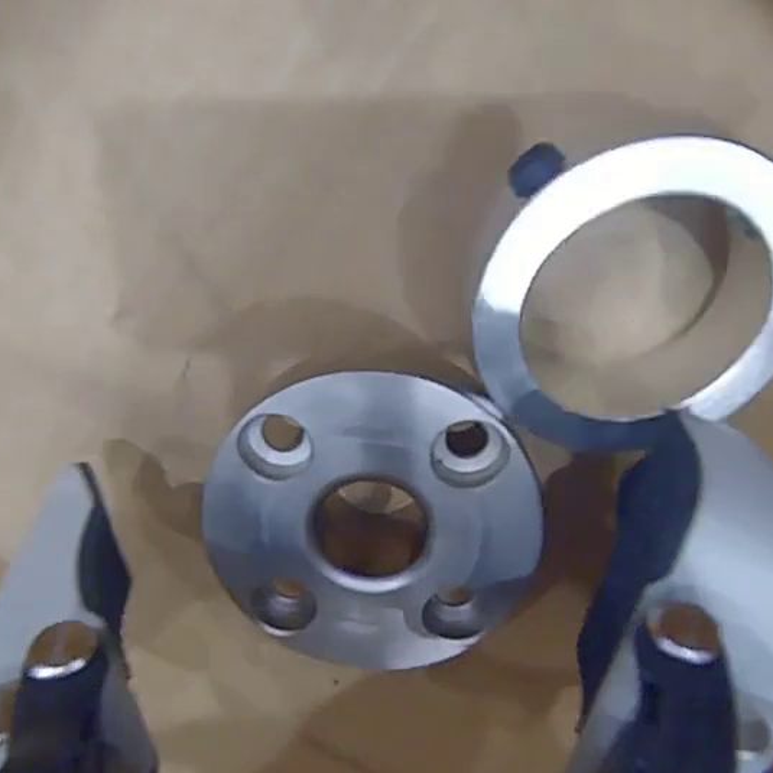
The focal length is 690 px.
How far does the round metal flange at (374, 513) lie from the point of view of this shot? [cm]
It's roughly 12.7 centimetres from the lens.
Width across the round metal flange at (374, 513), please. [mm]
About 54 millimetres across.
